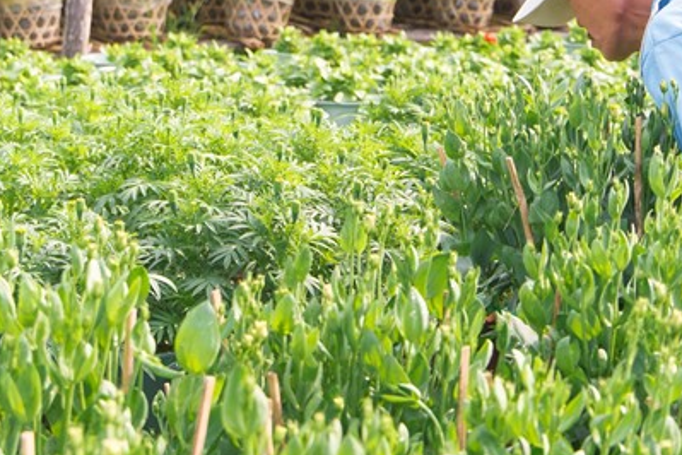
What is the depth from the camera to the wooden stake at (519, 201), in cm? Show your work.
Edges: (510, 156), (532, 246)
Real size across the view: about 15.2 cm
Size in the image = sqrt((532 - 510)^2 + (246 - 156)^2) = 93 px
Focal length: about 1520 px
Depth = focal length * real size / size in the image = 1520 * 15.2 / 93 = 248.4 cm
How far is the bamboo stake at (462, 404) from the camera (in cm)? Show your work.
Edges: (464, 346), (460, 449)
Real size across the view: about 11.0 cm
Size in the image = sqrt((464 - 460)^2 + (449 - 346)^2) = 103 px
Depth = focal length * real size / size in the image = 1520 * 11.0 / 103 = 162.3 cm
